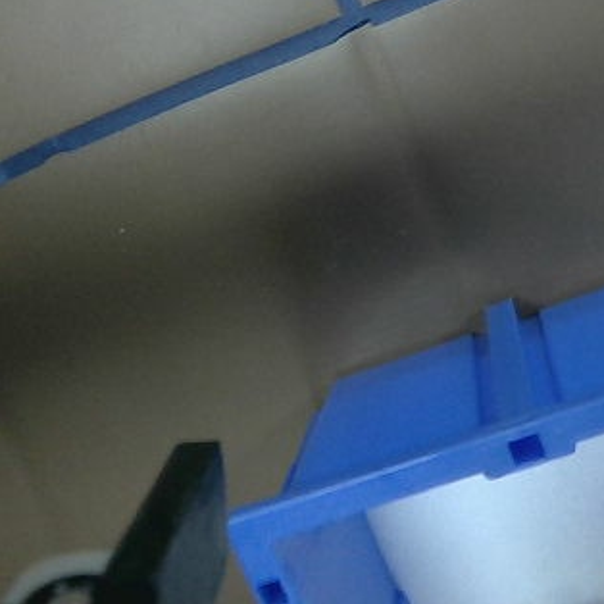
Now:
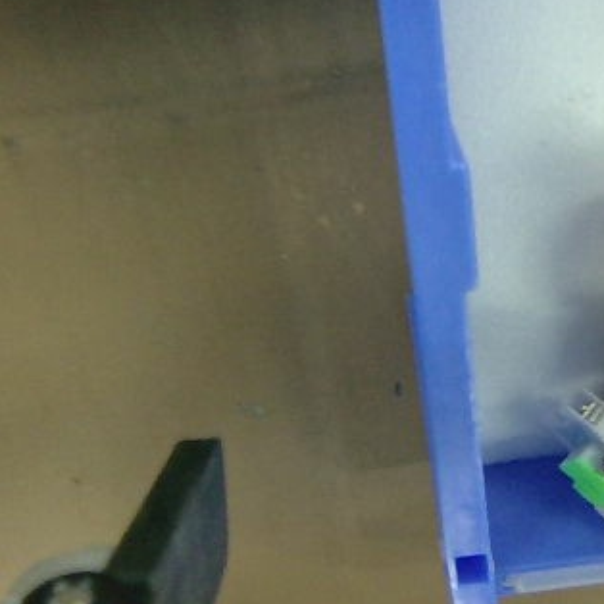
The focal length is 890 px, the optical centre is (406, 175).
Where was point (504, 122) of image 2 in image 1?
out of view
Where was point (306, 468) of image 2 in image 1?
out of view
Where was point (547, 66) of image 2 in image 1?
out of view
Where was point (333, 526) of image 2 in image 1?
out of view
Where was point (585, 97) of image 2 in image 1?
out of view
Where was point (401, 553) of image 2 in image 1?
out of view
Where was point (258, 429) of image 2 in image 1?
out of view
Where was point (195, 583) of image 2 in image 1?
on the gripper
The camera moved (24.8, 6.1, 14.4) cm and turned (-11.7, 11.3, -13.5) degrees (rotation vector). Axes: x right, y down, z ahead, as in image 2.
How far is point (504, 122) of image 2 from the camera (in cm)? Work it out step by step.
Match in image 1: out of view, so can't triangulate
Depth by eye ≈ 31.3 cm
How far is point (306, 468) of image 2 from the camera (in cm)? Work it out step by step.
Match in image 1: out of view, so can't triangulate
Depth by eye ≈ 36.3 cm
